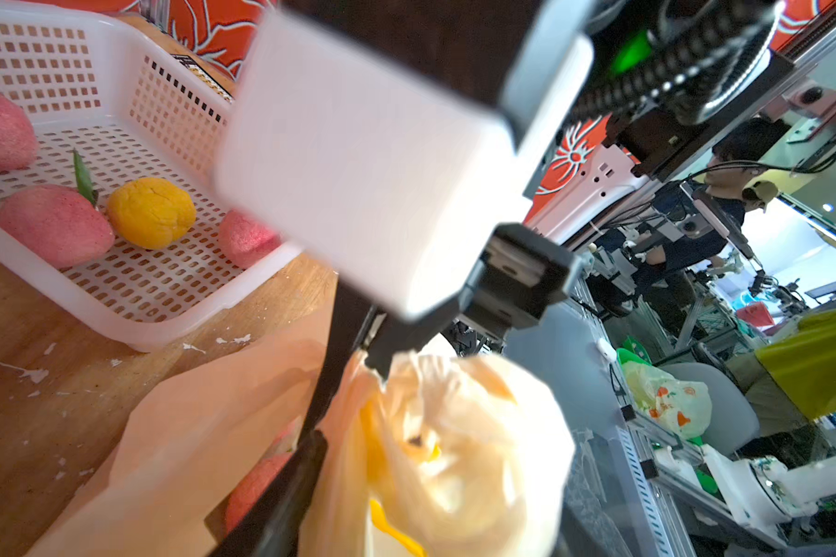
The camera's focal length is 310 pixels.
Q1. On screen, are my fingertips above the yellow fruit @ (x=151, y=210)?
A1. no

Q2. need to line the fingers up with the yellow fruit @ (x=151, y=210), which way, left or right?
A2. left

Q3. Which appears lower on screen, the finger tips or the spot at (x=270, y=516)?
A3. the spot at (x=270, y=516)

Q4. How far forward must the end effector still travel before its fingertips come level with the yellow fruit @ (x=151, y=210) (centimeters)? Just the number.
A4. 23.0

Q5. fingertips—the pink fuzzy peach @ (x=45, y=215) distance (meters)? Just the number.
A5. 0.338

